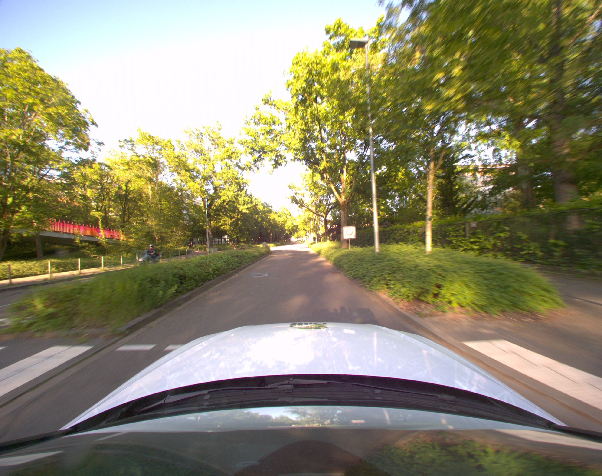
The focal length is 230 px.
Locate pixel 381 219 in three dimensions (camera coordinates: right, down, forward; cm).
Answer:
(1049, -232, 3104)

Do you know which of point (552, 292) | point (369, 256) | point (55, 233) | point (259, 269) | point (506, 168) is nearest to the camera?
point (552, 292)

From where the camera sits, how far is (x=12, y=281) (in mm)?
11304

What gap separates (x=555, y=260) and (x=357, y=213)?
90.7 ft

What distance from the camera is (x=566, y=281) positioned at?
5730mm

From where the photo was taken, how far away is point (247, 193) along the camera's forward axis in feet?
152

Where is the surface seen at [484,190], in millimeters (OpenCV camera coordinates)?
(19785, -4974, 24803)

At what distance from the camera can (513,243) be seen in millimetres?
8143

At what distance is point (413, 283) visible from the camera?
4734mm

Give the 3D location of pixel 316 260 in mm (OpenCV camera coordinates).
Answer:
(875, 1736, 16935)

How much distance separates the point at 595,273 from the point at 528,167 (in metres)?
4.46

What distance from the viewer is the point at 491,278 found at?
4.47 meters

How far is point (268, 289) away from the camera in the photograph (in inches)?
280

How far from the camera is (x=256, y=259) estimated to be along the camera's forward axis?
54.1 feet

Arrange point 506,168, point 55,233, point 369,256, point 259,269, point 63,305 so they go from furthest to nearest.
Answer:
point 55,233
point 259,269
point 506,168
point 369,256
point 63,305

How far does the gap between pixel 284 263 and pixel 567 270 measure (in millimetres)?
12191

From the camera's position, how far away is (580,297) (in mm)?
4483

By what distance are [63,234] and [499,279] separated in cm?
3139

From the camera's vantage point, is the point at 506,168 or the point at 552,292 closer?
the point at 552,292

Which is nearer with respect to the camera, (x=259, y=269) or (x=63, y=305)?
(x=63, y=305)

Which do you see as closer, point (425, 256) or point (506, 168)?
point (425, 256)

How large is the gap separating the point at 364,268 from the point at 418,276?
2368 millimetres

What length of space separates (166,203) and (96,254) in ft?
27.4
